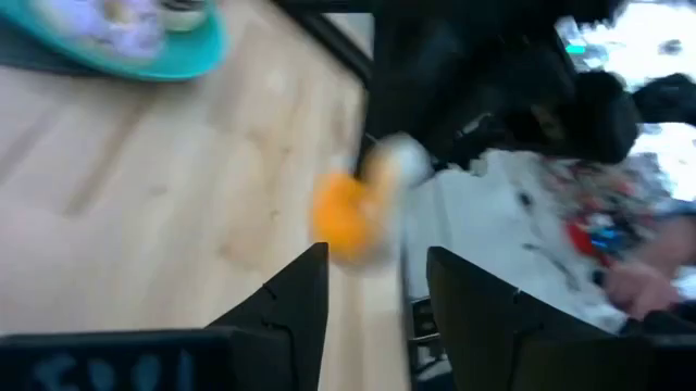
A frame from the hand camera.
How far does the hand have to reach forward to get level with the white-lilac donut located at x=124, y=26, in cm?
approx. 19.0 cm

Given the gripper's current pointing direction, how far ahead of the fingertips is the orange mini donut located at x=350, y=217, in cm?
approx. 2.8 cm

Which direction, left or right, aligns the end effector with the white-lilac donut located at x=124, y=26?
left

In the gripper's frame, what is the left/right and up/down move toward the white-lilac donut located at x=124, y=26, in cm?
left by 17.9 cm, up by 8.8 cm

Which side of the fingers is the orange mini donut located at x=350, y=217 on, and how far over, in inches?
left by 0.4 in

